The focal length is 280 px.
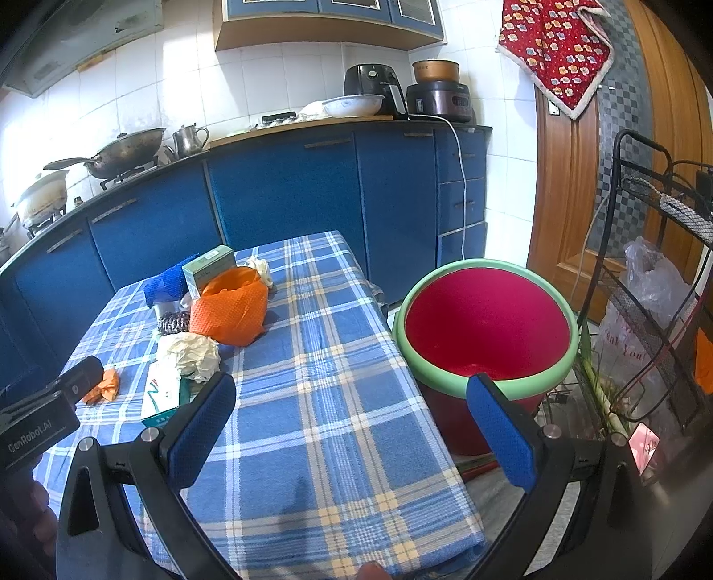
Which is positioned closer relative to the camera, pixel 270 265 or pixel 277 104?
pixel 270 265

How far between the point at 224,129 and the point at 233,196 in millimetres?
579

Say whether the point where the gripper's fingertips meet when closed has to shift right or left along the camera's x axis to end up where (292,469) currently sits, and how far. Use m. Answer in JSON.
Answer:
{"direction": "left", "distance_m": 0.045}

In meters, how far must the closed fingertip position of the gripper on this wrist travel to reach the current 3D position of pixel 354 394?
0.097

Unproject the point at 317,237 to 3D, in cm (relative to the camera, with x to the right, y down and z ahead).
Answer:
(-7.2, -11.6, 53.5)

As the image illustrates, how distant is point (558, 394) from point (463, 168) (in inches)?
39.18

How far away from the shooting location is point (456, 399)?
24.1 cm

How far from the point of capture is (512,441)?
0.066 m

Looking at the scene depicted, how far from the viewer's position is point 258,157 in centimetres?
65.1

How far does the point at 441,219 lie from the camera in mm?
1134

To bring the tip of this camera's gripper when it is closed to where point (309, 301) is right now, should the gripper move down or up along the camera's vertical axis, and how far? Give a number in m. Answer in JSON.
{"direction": "up", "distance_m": 0.028}

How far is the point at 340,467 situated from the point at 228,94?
4.379 feet

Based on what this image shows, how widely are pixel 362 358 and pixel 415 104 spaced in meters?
1.236

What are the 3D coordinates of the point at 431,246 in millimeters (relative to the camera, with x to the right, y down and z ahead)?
(345, -219, 1171)

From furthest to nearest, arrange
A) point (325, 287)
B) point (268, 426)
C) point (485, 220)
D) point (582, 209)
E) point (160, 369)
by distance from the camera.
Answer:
point (485, 220) > point (582, 209) > point (325, 287) > point (160, 369) > point (268, 426)

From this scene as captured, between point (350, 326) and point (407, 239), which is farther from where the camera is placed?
point (407, 239)

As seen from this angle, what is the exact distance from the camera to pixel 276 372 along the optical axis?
0.814 feet

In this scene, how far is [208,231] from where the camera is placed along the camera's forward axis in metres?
0.671

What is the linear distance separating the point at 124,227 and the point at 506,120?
5.026 feet

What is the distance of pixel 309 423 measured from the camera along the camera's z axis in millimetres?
196

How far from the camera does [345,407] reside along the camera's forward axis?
0.205 meters

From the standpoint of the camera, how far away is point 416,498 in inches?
5.33

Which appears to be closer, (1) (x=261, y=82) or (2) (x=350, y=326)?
(2) (x=350, y=326)

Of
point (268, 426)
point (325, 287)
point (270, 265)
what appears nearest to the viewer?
point (268, 426)

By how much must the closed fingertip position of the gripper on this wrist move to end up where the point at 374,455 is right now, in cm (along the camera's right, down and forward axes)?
(1.4, 7.5, 3.8)

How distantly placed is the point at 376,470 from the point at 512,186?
136.6cm

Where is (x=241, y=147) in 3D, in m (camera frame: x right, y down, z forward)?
(-0.302, -0.395, 0.613)
